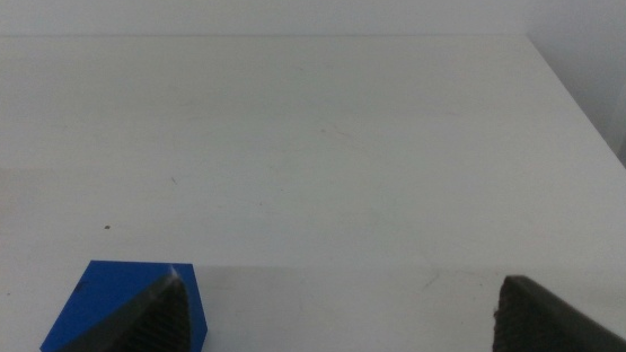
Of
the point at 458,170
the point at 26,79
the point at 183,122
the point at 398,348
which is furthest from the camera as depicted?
the point at 26,79

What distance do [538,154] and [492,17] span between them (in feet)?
0.855

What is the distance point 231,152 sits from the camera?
0.422 metres

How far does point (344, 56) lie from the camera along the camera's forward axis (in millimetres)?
576

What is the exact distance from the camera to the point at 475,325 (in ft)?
0.921

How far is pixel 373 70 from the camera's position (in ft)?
1.790

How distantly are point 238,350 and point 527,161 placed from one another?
0.267m

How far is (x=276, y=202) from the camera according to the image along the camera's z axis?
14.58 inches

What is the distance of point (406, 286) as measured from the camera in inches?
11.98

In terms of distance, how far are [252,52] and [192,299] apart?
1.272 feet

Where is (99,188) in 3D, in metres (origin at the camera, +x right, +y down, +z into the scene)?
(-0.160, 0.010, 0.385)

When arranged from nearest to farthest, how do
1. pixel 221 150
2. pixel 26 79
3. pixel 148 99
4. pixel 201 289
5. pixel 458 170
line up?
pixel 201 289 < pixel 458 170 < pixel 221 150 < pixel 148 99 < pixel 26 79

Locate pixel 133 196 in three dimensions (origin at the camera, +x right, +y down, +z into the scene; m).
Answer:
(-0.132, 0.015, 0.378)

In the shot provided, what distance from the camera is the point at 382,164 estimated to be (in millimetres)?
406

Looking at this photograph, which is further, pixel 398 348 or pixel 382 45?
pixel 382 45

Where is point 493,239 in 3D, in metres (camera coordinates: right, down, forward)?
(0.118, 0.042, 0.334)

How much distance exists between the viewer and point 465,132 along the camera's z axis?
0.441m

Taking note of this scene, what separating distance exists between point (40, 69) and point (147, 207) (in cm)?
28.9

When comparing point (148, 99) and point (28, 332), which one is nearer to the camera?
point (28, 332)

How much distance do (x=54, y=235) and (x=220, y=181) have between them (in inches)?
4.63

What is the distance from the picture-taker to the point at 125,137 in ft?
1.457

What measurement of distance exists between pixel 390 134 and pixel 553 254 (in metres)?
0.168

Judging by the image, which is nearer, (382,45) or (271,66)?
(271,66)
